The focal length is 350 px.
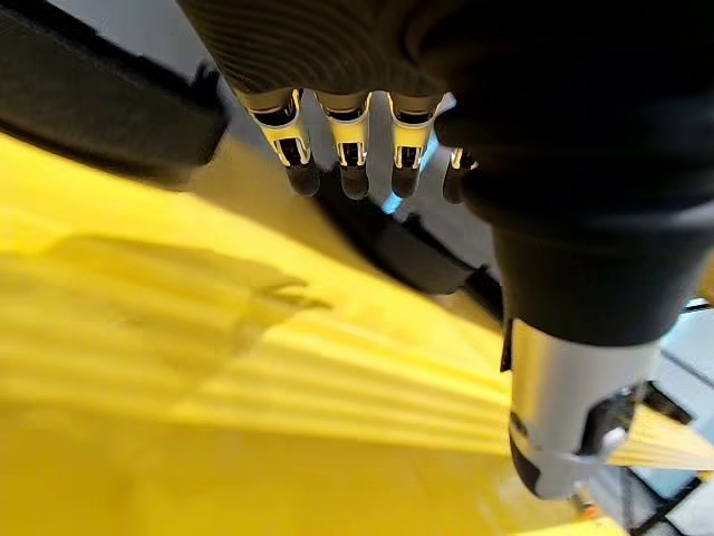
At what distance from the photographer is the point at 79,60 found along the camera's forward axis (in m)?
0.092

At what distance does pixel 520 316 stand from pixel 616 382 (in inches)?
0.76

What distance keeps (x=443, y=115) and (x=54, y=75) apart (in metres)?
0.102

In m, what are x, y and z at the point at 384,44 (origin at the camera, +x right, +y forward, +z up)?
(0.004, 0.063, 0.044)

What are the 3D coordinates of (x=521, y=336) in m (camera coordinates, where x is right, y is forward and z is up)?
(0.030, 0.068, -0.009)

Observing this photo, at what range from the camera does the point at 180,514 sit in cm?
8.1

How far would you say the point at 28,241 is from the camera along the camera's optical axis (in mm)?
74

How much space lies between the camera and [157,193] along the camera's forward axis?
0.392 ft

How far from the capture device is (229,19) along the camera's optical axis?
66mm

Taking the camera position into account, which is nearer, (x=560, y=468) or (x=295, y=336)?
(x=560, y=468)

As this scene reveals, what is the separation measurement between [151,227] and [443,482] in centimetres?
14.9

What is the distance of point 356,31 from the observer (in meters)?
0.061

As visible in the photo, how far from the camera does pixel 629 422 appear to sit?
0.069m

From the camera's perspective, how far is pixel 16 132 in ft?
0.307

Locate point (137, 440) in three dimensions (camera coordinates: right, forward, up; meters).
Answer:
(-0.055, 0.085, -0.037)

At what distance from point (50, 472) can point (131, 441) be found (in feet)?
0.052

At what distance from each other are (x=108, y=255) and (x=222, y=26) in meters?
0.057

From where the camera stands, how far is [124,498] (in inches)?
2.96

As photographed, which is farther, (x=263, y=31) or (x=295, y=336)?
(x=295, y=336)

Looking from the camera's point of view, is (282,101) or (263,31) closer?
(263,31)
